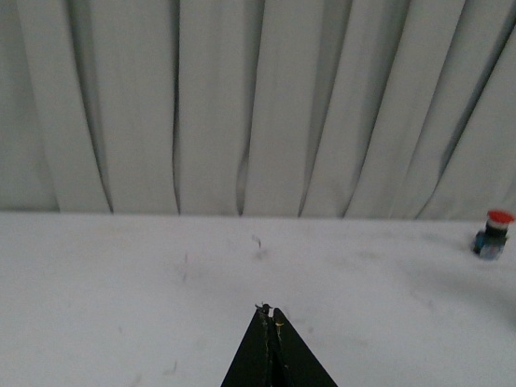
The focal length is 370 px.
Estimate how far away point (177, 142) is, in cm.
62.0
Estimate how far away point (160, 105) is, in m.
0.575
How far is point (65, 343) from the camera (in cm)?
42.7
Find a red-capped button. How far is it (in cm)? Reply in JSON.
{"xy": [502, 217], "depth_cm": 58.5}
